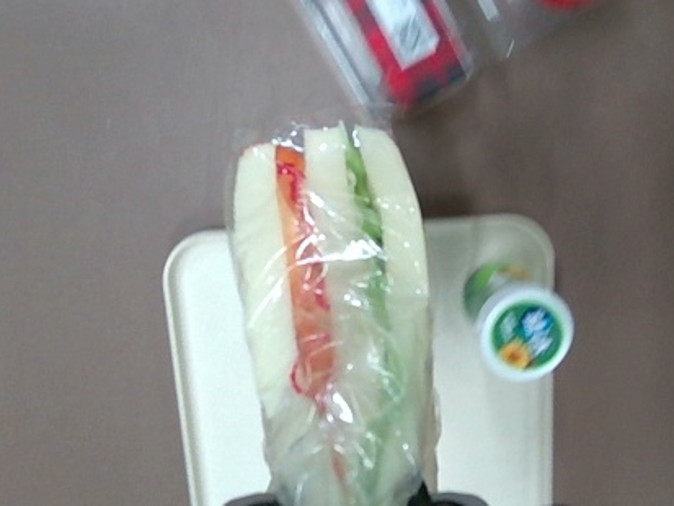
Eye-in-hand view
1. quick check: the surface at column 98, row 381 or the wrapped sandwich seen at column 335, row 325 closer to cam?
the wrapped sandwich seen at column 335, row 325
2. Where along the depth axis is the surface at column 467, row 488, counting from the camera?
47.6 cm
3. From the camera, how far is the surface at column 470, row 322?
44.8 cm
4. Depth to the surface at column 183, row 248, please.
44.2 cm
5. Would the surface at column 405, row 98 be farther from the viewpoint than the surface at column 103, row 195?
no
